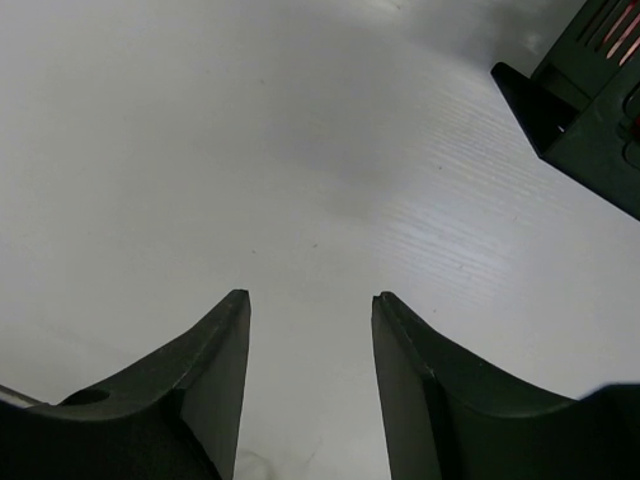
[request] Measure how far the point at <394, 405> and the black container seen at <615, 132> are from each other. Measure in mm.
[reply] My estimate is 91 millimeters.
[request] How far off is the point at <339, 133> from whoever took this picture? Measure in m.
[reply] 0.276 meters from the camera.
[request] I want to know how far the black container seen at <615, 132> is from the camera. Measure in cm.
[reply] The camera is 12.9 centimeters from the black container seen at <615, 132>.
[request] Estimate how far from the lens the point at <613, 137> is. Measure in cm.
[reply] Around 13.0 centimeters.
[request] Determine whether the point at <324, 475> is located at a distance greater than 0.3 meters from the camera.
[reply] yes
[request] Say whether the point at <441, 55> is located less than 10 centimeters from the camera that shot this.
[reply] no
